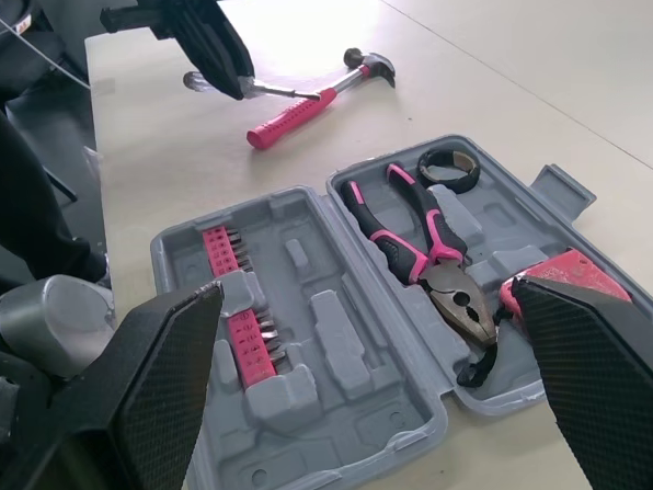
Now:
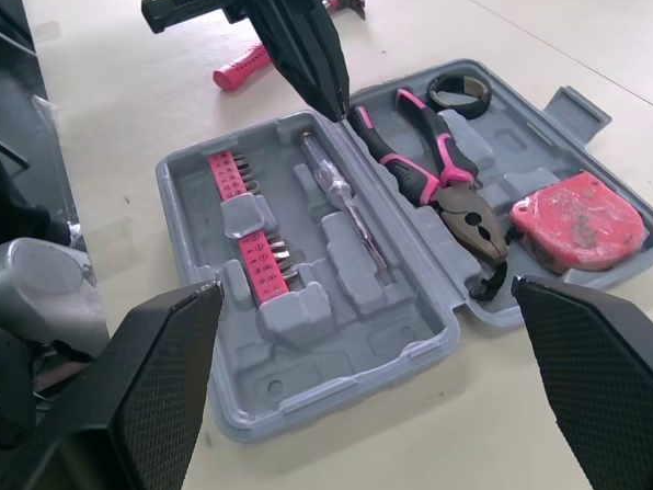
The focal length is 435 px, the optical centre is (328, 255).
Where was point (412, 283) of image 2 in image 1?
[400, 367]
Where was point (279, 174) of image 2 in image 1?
[272, 249]
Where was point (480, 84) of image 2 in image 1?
[469, 159]
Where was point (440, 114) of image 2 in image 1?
[430, 189]
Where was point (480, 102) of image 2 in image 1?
[469, 177]
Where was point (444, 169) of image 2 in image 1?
[433, 246]
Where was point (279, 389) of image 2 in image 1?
[264, 479]
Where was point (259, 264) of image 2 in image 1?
[247, 345]
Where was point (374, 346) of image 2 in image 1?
[360, 434]
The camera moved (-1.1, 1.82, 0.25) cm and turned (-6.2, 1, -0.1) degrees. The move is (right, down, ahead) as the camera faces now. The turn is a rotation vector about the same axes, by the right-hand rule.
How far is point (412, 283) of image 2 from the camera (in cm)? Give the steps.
In image 1: (400, 367)
Lens distortion: small
Corrected for the turn = (400, 367) rotated by (6.2, -1, 0.1) degrees = (391, 318)
Disparity in y = 318 − 283 = 35 px
Pixels from centre = 318 − 255 = 63 px
Depth = (focal length × move down − pixels from centre × move ahead) / disparity = (435 × 1.82 − 63 × 0.25) / 35 = (791.7 − 15.75) / 35 = 775.95 / 35 = 22.2 cm
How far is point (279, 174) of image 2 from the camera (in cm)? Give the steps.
In image 1: (272, 249)
Lens distortion: small
Corrected for the turn = (272, 249) rotated by (6.2, -1, 0.1) degrees = (264, 201)
Disparity in y = 201 − 174 = 27 px
Pixels from centre = 201 − 255 = -54 px
Depth = (focal length × move down − pixels from centre × move ahead) / disparity = (435 × 1.82 − (-54) × 0.25) / 27 = (791.7 − (-13.5)) / 27 = 805.2 / 27 = 29.8 cm
